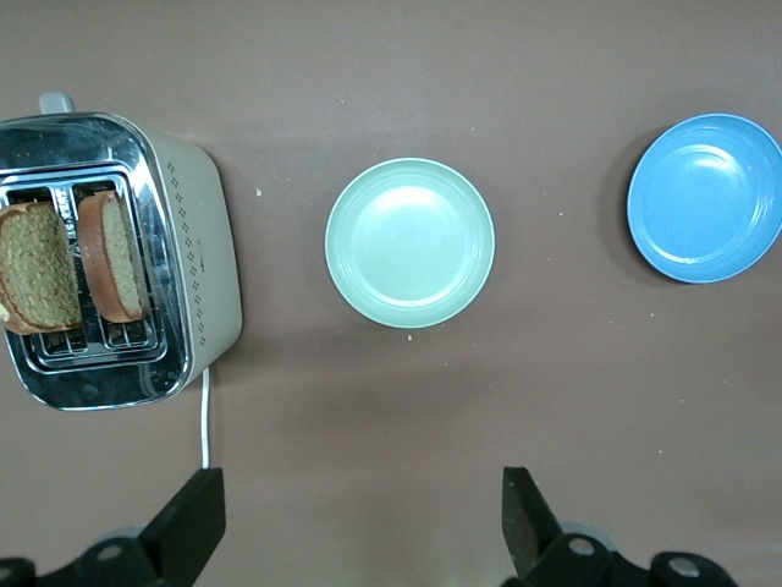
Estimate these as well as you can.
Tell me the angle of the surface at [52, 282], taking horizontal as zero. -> 84 degrees
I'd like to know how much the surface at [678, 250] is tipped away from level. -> 5 degrees
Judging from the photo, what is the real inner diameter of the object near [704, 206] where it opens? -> 180 millimeters
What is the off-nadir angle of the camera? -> 9 degrees
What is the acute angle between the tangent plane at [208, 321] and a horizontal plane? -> 89 degrees
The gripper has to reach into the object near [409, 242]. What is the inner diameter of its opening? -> 179 millimeters
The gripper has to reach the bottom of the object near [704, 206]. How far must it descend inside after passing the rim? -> 15 millimeters
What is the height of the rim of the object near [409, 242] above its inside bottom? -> 16 millimeters
